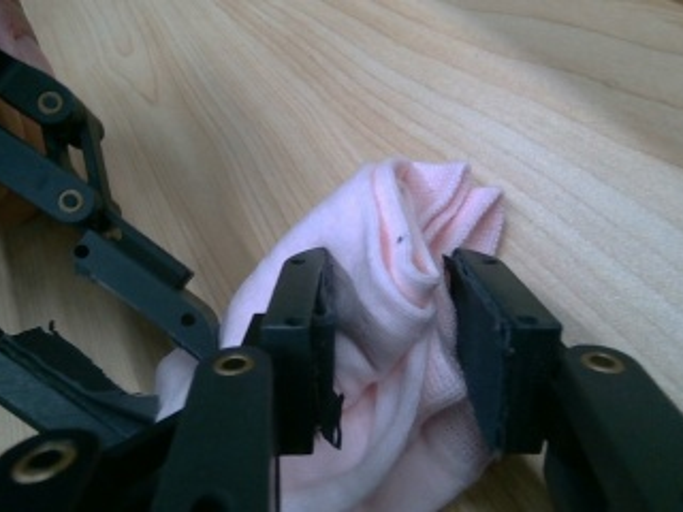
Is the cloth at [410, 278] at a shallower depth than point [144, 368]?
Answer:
yes
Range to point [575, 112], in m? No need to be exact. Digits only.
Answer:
0.12
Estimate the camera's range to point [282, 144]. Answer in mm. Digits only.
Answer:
159
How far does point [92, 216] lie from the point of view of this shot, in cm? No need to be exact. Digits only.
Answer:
11
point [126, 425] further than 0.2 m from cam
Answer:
no
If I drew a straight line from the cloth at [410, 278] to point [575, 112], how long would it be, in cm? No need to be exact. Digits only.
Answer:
8
